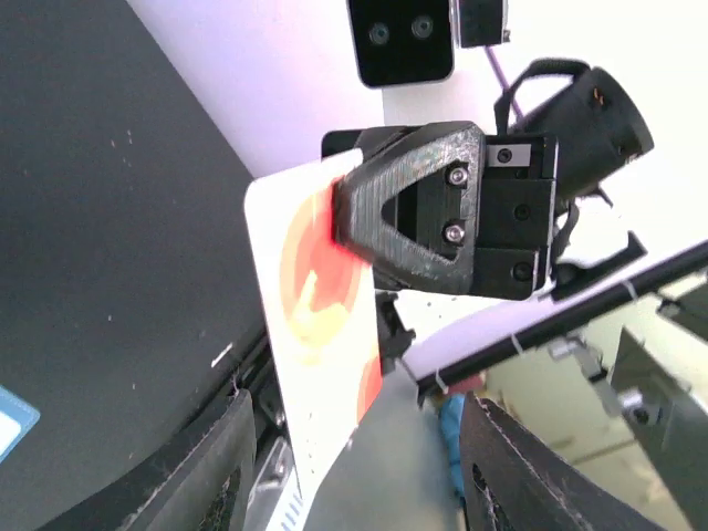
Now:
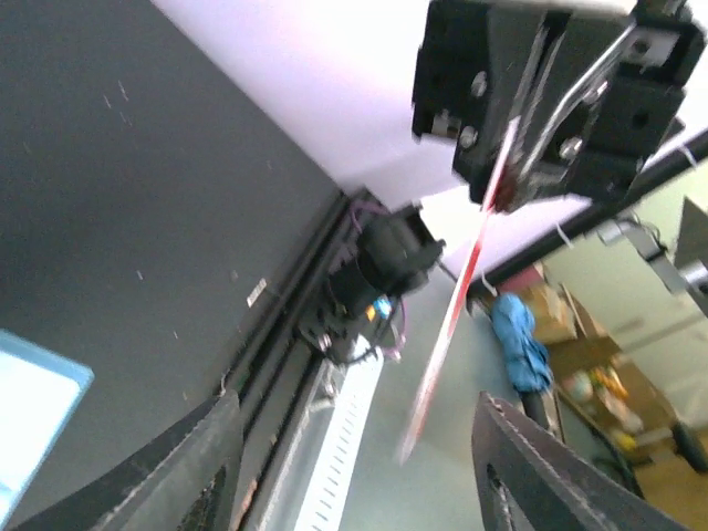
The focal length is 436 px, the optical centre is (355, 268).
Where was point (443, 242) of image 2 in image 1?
[412, 333]
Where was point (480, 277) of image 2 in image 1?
[434, 373]
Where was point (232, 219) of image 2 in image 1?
[210, 277]
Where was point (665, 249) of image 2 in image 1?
[606, 372]
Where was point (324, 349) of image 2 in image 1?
[280, 424]
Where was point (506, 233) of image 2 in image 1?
[464, 336]
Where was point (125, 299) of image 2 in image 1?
[89, 340]
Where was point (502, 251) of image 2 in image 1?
[459, 352]
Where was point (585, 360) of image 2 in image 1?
hidden
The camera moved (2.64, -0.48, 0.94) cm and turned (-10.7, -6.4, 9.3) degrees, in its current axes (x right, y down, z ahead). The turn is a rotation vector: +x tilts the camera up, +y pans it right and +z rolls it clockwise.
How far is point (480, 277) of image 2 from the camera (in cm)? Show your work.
In image 1: (434, 373)
Lens distortion: small
Corrected for the turn = (434, 373) rotated by (10.7, 6.4, -9.3) degrees = (492, 274)
Parallax in x = 492 - 480 = 12 px
Pixels from centre = 492 - 355 = 137 px
Depth = (focal length * move right - pixels from centre * move ahead) / parallax = (436 * 2.64 - 137 * 0.94) / 12 = (1151.04 - 128.78) / 12 = 1022.26 / 12 = 85.2 cm
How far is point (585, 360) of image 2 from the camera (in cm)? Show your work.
In image 1: hidden, so can't triangulate
Estimated depth ~ 312.4 cm
